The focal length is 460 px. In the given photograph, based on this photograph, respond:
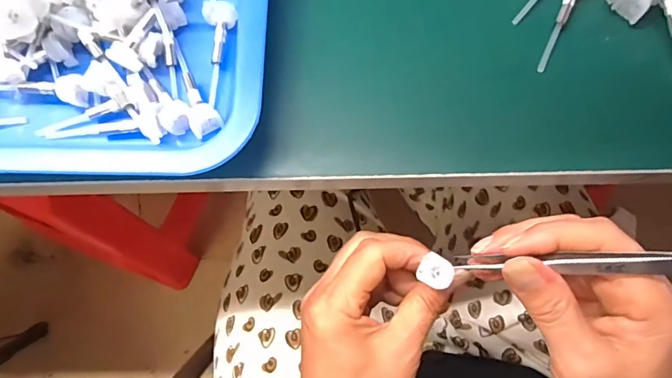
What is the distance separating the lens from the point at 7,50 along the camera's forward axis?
0.25 meters

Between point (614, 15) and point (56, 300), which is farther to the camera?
point (56, 300)

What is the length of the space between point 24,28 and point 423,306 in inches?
9.77

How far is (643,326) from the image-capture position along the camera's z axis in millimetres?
202

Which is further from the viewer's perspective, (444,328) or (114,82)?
(444,328)

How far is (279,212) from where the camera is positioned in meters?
0.49

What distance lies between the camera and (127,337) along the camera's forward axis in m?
0.96

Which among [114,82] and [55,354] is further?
[55,354]

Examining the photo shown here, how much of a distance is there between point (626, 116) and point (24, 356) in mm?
1117

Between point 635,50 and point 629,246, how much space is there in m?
0.14

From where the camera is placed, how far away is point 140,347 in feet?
3.14

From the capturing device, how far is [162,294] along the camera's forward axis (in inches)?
40.13

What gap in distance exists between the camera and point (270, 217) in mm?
489

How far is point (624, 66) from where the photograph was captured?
28.0 centimetres

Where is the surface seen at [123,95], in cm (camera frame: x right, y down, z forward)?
(-11.3, -5.0, 24.7)

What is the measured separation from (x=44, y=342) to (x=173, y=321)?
253mm

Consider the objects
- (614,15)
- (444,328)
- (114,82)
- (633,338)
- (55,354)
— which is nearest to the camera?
(633,338)

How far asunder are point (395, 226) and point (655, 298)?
1.446 feet

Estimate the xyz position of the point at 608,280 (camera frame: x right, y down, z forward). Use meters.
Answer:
(0.123, 0.041, 0.210)

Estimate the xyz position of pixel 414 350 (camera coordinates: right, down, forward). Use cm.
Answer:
(4.2, 8.6, 24.9)

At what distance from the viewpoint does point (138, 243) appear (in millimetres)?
793

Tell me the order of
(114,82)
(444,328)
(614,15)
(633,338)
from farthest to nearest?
(444,328), (614,15), (114,82), (633,338)

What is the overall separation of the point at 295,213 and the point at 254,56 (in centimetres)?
26.2
